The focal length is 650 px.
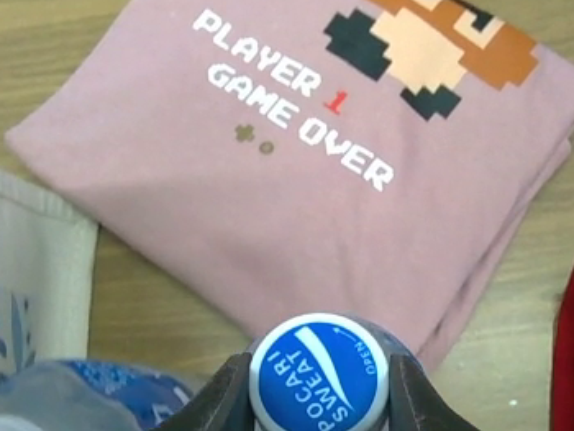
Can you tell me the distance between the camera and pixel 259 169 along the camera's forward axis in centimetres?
33.9

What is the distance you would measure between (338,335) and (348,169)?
0.210 metres

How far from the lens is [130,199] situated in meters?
0.343

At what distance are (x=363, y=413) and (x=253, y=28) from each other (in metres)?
0.279

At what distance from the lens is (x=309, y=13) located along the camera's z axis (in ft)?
1.184

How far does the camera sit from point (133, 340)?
34.6 centimetres

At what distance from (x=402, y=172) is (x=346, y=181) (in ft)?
0.095

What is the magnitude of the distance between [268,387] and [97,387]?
7.6 centimetres

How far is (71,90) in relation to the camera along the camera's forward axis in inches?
14.45

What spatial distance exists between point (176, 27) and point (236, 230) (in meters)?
0.122

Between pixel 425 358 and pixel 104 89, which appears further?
pixel 104 89

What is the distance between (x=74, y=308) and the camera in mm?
344

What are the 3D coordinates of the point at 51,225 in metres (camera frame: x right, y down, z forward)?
(-0.120, 0.006, 0.345)

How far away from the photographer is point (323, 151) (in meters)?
0.337

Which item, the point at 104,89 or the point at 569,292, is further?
the point at 104,89

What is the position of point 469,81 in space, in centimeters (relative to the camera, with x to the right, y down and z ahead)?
(9.7, -7.1, 34.3)

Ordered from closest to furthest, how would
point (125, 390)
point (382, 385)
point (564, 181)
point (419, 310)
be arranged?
point (382, 385)
point (125, 390)
point (419, 310)
point (564, 181)

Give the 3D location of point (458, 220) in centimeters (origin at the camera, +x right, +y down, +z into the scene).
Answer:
(8.8, 0.2, 32.5)

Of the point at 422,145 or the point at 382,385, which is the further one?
the point at 422,145

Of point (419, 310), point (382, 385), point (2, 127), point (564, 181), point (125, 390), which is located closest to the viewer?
point (382, 385)

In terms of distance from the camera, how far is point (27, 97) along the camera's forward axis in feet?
1.280

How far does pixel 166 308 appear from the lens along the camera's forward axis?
348mm

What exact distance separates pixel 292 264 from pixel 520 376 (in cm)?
13.2
